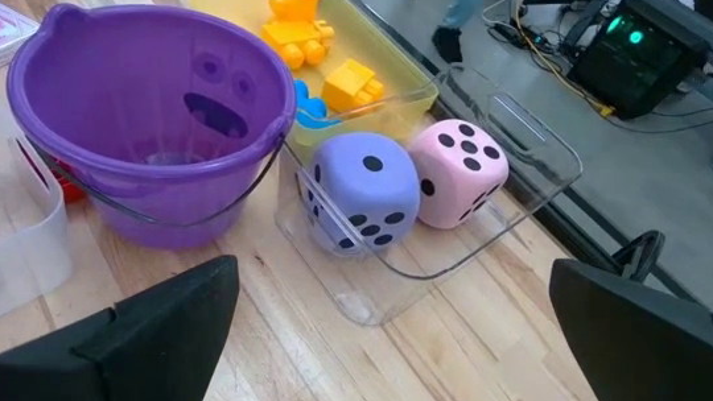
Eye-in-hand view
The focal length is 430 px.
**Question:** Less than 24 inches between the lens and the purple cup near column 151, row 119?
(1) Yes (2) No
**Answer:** (1)

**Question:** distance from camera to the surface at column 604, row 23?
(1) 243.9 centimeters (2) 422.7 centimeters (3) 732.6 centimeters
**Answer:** (1)

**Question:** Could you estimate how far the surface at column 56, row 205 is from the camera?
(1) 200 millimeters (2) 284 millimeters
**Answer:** (2)

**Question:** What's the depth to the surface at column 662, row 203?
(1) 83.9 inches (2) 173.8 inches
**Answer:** (1)

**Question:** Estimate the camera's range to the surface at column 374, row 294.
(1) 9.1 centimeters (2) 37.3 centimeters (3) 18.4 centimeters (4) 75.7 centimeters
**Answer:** (2)

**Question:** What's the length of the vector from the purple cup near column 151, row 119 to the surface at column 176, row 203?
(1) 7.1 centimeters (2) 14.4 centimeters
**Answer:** (2)

